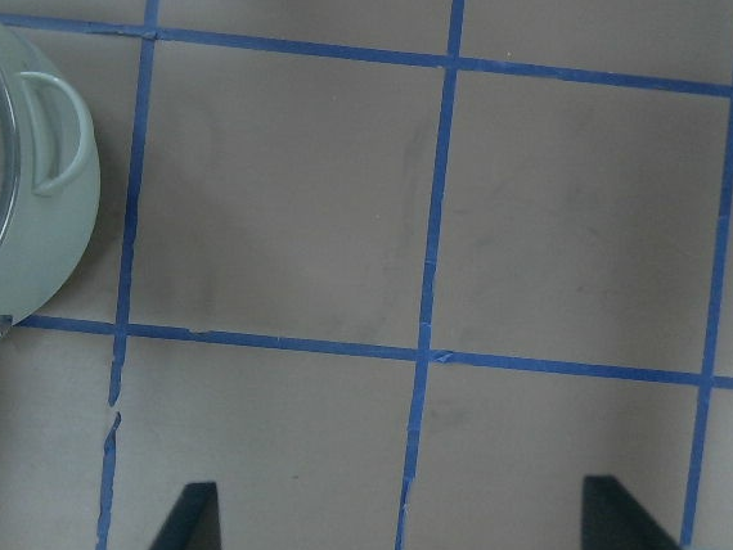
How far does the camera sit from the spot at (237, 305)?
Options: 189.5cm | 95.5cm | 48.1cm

48.1cm

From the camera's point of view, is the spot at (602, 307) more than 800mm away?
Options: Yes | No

No

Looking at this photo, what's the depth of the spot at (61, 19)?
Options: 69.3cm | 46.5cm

46.5cm

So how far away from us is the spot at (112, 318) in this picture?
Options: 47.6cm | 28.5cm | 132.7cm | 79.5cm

47.6cm

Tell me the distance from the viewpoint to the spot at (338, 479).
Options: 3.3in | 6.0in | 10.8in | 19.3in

19.3in

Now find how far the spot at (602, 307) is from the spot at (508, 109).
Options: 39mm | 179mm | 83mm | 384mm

179mm

